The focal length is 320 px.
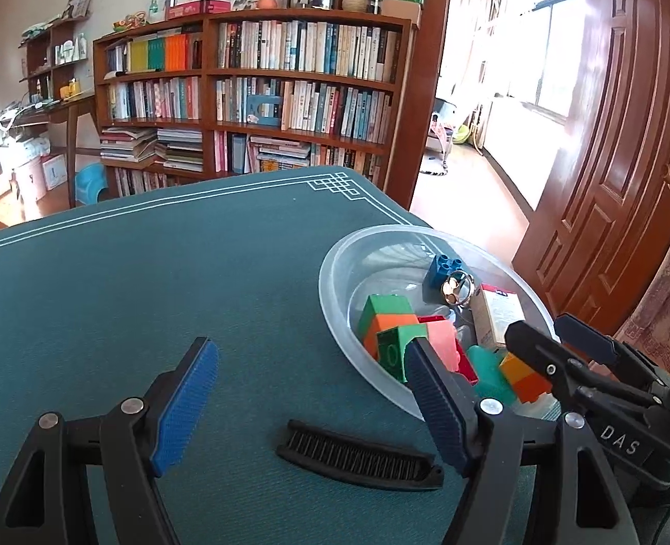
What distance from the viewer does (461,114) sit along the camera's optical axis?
3.466 metres

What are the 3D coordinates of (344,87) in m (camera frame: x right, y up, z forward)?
(0.049, 0.714, 1.078)

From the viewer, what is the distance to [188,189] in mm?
398

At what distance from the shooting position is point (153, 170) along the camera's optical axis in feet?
4.605

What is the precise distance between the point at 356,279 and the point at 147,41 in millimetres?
1684

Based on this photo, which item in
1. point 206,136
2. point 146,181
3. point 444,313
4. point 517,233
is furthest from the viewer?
point 517,233

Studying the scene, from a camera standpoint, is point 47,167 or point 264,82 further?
point 47,167

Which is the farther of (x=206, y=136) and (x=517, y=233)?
(x=517, y=233)

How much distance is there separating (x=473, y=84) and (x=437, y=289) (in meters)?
4.560

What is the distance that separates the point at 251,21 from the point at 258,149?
1.925ft

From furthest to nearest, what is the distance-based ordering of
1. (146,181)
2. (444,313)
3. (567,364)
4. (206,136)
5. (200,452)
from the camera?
1. (146,181)
2. (206,136)
3. (444,313)
4. (200,452)
5. (567,364)

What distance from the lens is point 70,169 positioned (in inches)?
48.72

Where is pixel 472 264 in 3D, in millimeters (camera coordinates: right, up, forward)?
(152, 8, 325)

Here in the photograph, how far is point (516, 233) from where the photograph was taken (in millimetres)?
2154

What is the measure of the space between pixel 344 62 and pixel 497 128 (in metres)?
3.627

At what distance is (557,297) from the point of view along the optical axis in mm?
1120

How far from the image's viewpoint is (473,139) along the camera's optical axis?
4004 millimetres

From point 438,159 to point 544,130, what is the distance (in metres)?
1.250

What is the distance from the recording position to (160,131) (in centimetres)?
128.8

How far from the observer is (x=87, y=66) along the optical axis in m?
1.261

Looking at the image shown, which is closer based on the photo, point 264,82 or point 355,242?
point 355,242

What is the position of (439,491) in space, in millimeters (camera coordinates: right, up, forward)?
(69, -140, 159)

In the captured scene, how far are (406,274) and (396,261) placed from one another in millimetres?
18
